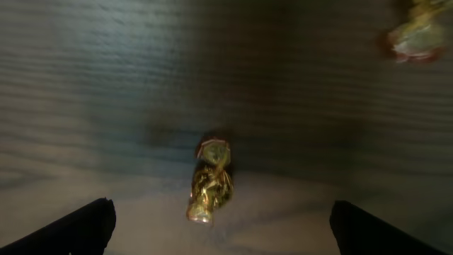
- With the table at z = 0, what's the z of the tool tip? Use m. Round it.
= 0.03
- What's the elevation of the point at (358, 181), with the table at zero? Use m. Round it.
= 0.00
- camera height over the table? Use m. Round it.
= 0.11
